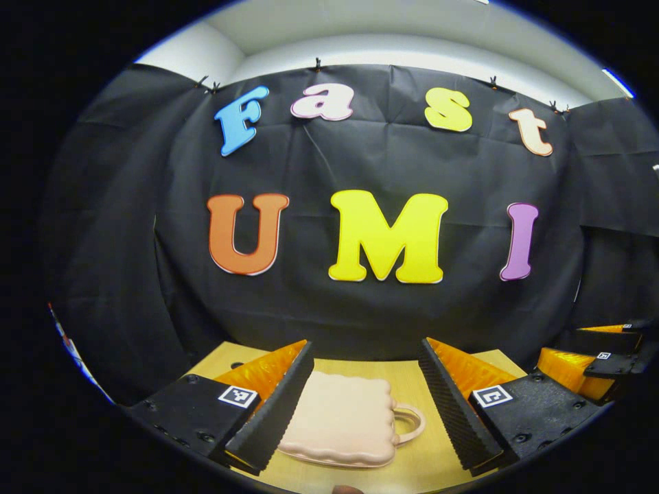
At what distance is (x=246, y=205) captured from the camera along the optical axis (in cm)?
65.9

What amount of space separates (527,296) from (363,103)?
0.93 metres

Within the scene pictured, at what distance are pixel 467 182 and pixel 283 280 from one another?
63.3 cm

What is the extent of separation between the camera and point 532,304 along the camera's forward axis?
18.72 inches

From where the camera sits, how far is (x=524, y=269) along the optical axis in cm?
47.8

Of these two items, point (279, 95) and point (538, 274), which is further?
point (279, 95)

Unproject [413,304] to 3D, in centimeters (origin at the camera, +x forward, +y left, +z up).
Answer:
(56.7, -23.6, -19.1)

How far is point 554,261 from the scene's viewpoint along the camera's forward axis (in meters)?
0.43

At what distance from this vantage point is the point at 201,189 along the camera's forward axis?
679 millimetres

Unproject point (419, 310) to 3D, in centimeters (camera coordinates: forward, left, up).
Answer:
(56.6, -25.4, -21.2)

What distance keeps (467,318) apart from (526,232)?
0.37 metres

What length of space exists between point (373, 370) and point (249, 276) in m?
0.50

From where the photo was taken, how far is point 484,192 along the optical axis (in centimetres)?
49.7

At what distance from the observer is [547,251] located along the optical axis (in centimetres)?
43.8

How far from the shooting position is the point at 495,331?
53.2 centimetres

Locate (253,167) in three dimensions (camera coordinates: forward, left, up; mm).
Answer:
(658, 266, 299)

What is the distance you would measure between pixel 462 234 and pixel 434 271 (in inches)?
5.68

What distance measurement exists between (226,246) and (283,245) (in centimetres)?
20.6

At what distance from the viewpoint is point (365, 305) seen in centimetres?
59.0
